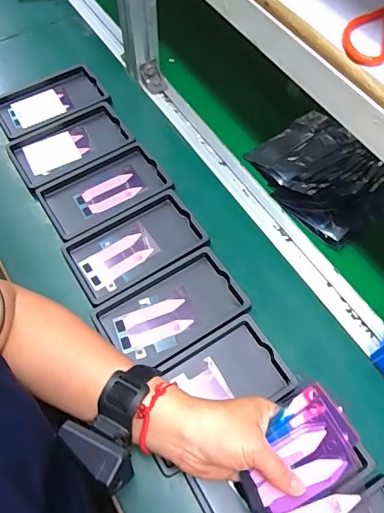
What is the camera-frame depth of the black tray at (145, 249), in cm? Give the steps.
Opposite edges: (76, 279), (190, 214)
Actual span parallel to the image plane ≈ 16.2 cm
Span in the image = √((190 - 76)² + (279 - 214)²) = 131 px
Focal length ≈ 430 px
Distance = focal length · actual span / span in the image = 430 · 16.2 / 131 = 53.2 cm
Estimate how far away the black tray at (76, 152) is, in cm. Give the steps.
Opposite edges: (17, 170), (119, 120)
Actual span parallel to the image plane ≈ 16.2 cm
Span in the image = √((119 - 17)² + (170 - 120)²) = 114 px
Distance = focal length · actual span / span in the image = 430 · 16.2 / 114 = 61.1 cm
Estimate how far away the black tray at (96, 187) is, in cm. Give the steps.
Opposite edges: (50, 218), (155, 162)
Actual span parallel to the image plane ≈ 15.9 cm
Span in the image = √((155 - 50)² + (218 - 162)²) = 119 px
Distance = focal length · actual span / span in the image = 430 · 15.9 / 119 = 57.5 cm
